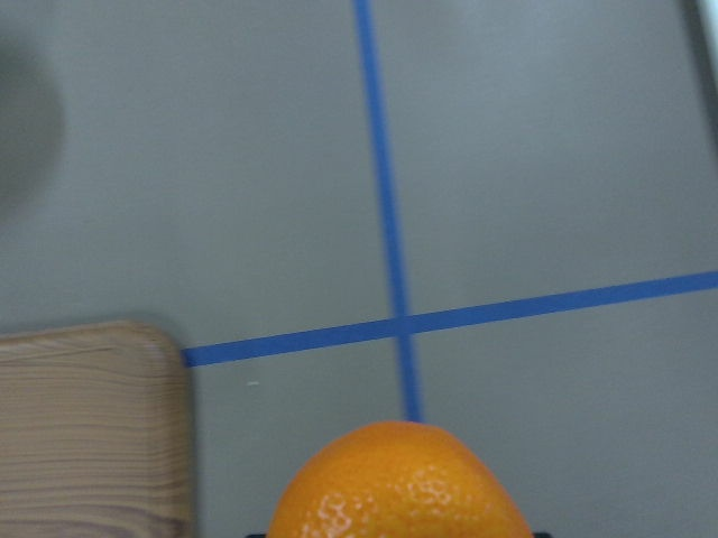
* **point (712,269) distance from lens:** 31.5 centimetres
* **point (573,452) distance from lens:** 29.2 centimetres
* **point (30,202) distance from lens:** 29.1 centimetres
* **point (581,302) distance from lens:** 30.6 centimetres
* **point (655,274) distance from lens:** 31.2 centimetres
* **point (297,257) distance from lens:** 29.8 centimetres
